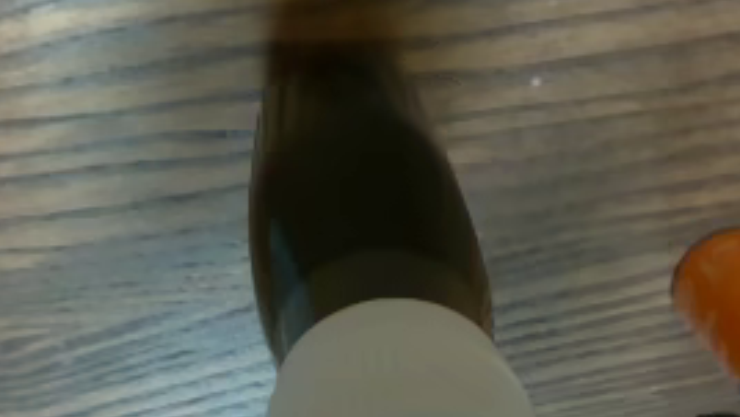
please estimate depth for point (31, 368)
The z-distance from the camera to point (31, 368) is 20.9 centimetres.
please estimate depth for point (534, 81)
The z-distance from the camera to point (534, 81) is 19.1 centimetres.
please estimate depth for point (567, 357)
The z-distance from the camera to point (567, 357) is 21.8 centimetres.
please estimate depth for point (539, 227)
The z-distance from the camera to point (539, 227) is 20.5 centimetres.
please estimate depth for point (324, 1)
The z-distance from the camera to point (324, 1) is 18.1 centimetres.
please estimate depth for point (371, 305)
The z-distance from the camera to point (371, 305) is 10.4 centimetres.
